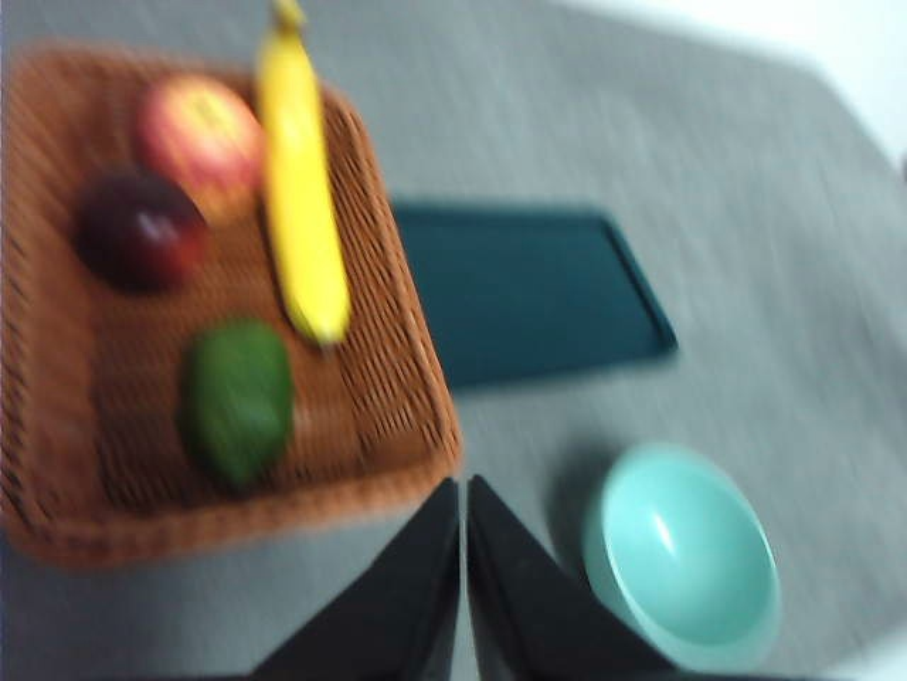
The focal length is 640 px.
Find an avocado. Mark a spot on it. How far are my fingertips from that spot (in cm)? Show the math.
Where the fingertips would meet: pixel (469, 496), depth ≈ 12.3 cm
Avocado: pixel (237, 382), depth ≈ 30.2 cm
Forward = object depth - fingertip depth = 30.2 - 12.3 = 17.9 cm
Right of the fingertips ≈ -10.7 cm
Down from the fingertips ≈ -1.0 cm
Straight-line distance = √(forward² + right² + down²) = √(17.9² + (-10.7)² + (-1.0)²) = 20.9 cm
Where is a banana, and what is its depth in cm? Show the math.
Location: (298, 183)
Edge pixels: (265, 178), (328, 169)
Apparent span = √((328 - 265)² + (178 - 169)²) = 64 px
Actual span ≈ 3.9 cm
Distance = focal length × actual span / apparent span = 640 × 3.9 / 64 = 39.0 cm
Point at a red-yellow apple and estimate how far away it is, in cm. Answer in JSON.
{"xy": [200, 135], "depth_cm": 34.6}
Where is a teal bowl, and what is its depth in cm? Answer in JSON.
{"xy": [678, 559], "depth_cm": 41.9}
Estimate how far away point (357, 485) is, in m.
0.300
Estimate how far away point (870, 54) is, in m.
0.965
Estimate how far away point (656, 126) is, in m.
0.723
